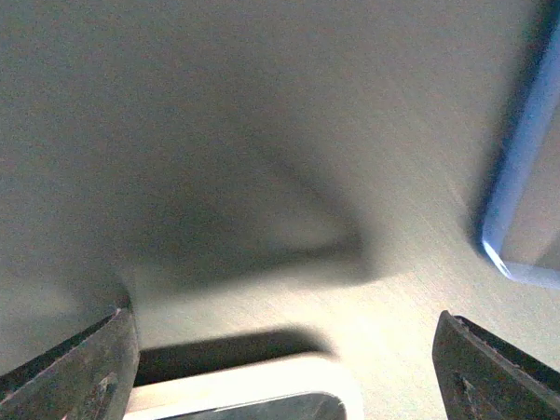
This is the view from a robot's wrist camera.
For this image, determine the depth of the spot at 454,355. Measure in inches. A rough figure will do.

3

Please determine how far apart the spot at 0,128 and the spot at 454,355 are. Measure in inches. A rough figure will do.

4

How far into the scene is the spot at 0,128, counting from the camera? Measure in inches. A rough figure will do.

3

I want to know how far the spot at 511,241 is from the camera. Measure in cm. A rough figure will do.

12

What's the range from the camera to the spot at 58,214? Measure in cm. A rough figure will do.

9

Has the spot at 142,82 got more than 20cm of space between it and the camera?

no

